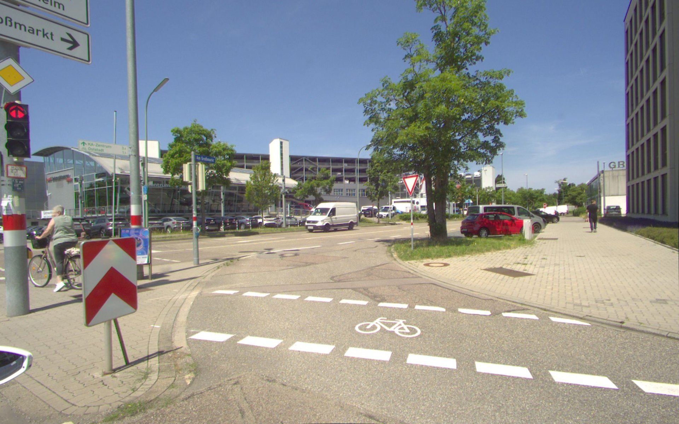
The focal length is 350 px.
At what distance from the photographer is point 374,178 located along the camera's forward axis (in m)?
44.3

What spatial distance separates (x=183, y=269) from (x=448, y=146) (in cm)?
1007

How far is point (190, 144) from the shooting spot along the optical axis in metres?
25.1

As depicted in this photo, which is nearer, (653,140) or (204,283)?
(204,283)

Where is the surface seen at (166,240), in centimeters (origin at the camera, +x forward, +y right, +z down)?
(2235, -1115, 135)

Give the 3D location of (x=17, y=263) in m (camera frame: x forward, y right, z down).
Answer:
(12.07, -11.20, 1.49)

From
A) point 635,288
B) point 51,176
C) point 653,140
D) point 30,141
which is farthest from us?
point 51,176

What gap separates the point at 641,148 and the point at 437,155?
3374 cm

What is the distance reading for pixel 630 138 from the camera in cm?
3894

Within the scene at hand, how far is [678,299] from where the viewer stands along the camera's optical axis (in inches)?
242

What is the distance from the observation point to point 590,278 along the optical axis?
793 cm

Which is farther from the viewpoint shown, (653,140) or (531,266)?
(653,140)

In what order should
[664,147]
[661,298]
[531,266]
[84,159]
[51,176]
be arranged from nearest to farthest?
[661,298] < [531,266] < [664,147] < [84,159] < [51,176]

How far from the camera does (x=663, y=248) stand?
12.4 metres

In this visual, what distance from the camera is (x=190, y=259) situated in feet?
40.9

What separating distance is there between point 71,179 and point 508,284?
57.0 m

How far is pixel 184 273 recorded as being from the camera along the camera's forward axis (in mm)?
9476

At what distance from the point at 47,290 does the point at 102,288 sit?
1.02 metres

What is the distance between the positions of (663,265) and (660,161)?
26.0m

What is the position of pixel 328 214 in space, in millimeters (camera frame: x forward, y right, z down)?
(30292, -980, -330)

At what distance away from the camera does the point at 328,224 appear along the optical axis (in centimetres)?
2996

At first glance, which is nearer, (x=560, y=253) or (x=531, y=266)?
(x=531, y=266)

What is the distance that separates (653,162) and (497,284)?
32943mm
